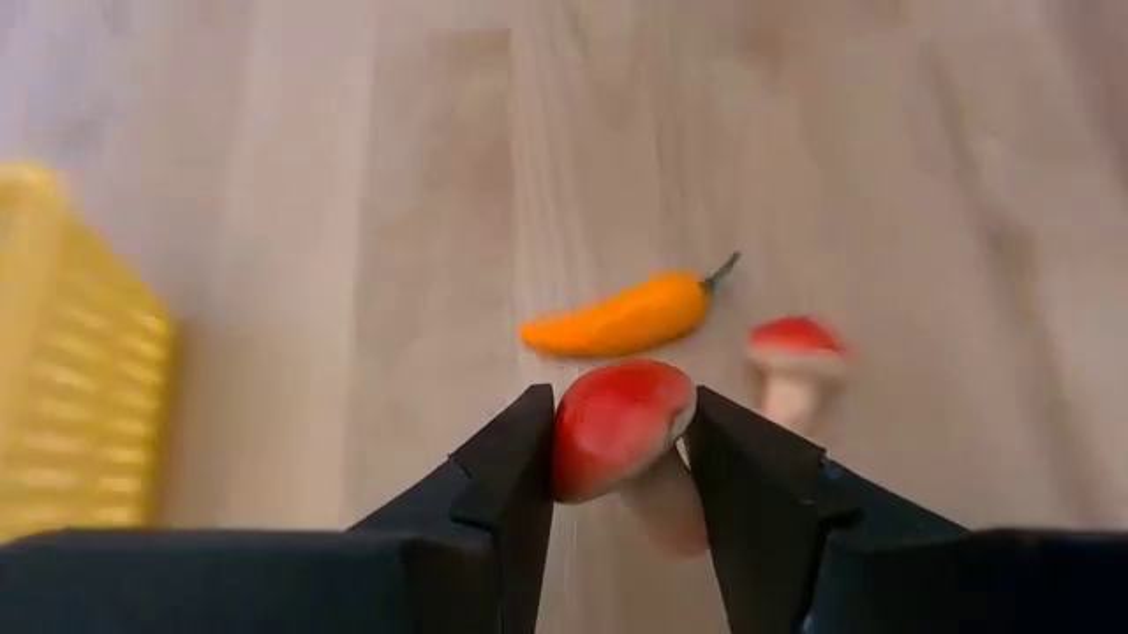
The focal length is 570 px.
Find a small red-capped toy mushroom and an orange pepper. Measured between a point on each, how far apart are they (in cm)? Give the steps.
Small red-capped toy mushroom: pixel (797, 353), depth: about 13.8 cm
Orange pepper: pixel (656, 310), depth: about 15.3 cm
Gap in the image plane: about 3.4 cm
Depth gap = 15.3 - 13.8 = 1.5 cm
Total distance = sqrt(gap in the image plane^2 + depth gap^2) = sqrt(3.4^2 + 1.5^2) = 3.7 cm
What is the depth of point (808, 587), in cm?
6.4
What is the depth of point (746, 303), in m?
0.165
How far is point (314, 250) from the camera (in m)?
0.175
